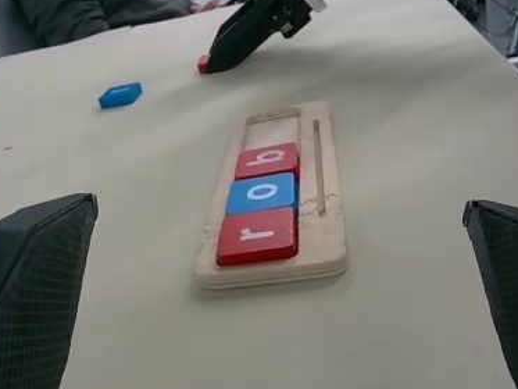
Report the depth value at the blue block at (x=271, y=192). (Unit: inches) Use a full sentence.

From where the picture was taken, the blue block at (x=271, y=192) is about 9.5 in away.

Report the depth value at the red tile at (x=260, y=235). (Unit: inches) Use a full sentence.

From where the picture was taken, the red tile at (x=260, y=235) is about 8.4 in away.

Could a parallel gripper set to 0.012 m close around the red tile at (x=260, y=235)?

no

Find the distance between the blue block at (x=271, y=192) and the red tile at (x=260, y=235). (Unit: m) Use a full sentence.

The Euclidean distance from the blue block at (x=271, y=192) to the red tile at (x=260, y=235) measures 0.032 m.

